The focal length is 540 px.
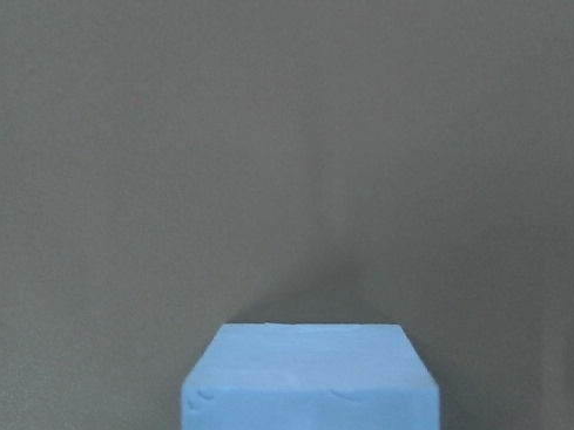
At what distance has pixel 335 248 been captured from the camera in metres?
0.19

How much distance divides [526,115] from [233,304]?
0.12 meters

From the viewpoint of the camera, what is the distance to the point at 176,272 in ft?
0.64

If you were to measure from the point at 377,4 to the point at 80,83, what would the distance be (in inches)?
4.25

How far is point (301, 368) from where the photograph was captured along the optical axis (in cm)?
14.2

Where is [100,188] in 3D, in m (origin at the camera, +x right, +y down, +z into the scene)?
(-0.067, -0.010, 0.194)

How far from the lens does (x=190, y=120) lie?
0.626 feet

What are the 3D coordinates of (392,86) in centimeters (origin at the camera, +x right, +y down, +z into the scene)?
(3.6, -4.4, 18.7)

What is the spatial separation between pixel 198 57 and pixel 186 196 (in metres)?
0.05

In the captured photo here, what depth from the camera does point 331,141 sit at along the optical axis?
0.619 feet

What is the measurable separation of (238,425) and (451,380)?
93mm

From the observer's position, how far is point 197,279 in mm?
194

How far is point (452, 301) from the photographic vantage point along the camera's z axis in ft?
0.62

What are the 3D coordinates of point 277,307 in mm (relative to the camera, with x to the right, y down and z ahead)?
(-3, 33, 193)

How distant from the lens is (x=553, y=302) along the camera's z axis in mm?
188

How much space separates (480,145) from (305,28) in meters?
0.07

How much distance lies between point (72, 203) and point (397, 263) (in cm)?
11.7

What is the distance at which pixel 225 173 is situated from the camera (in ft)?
0.63
